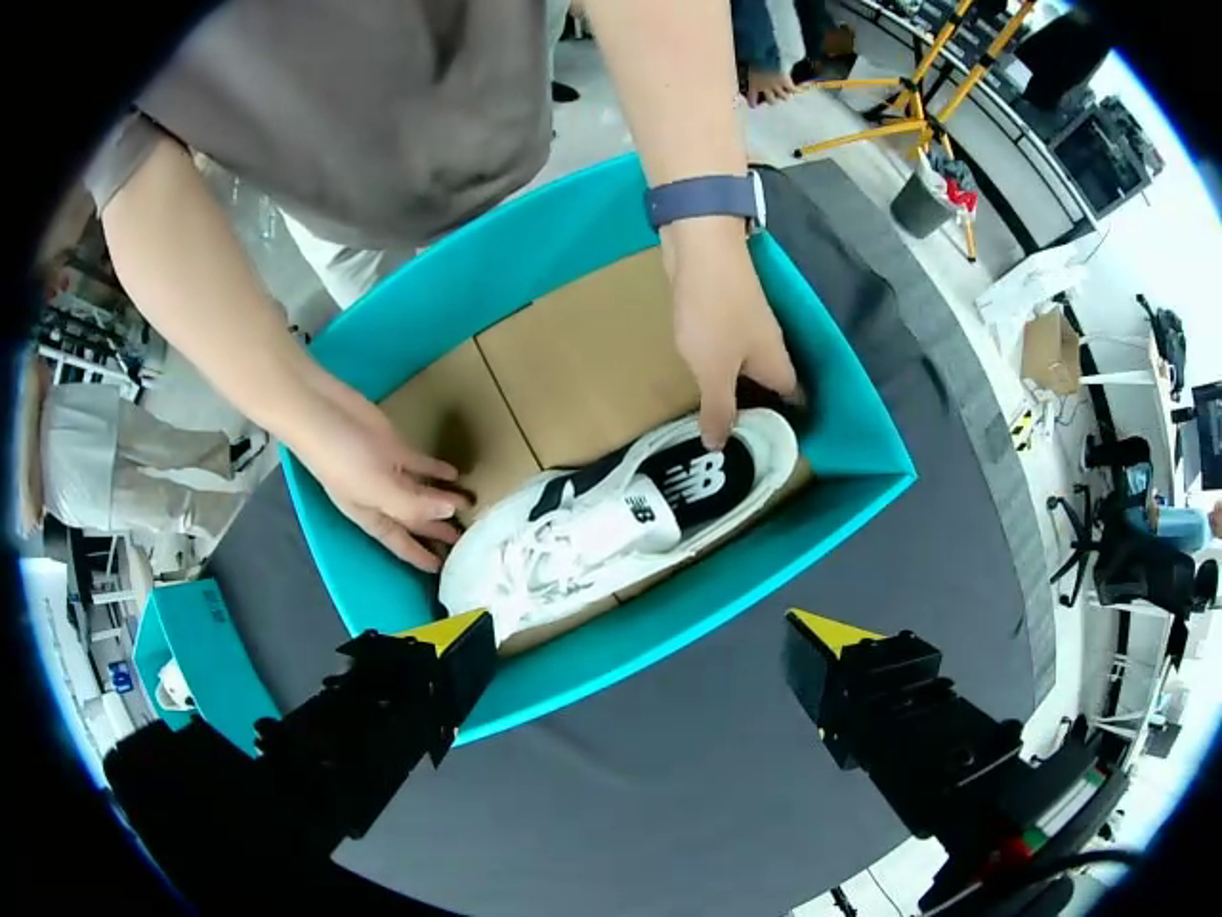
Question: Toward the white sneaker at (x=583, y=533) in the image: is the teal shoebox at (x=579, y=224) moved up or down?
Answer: Down.

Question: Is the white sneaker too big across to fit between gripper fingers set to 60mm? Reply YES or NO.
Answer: YES.

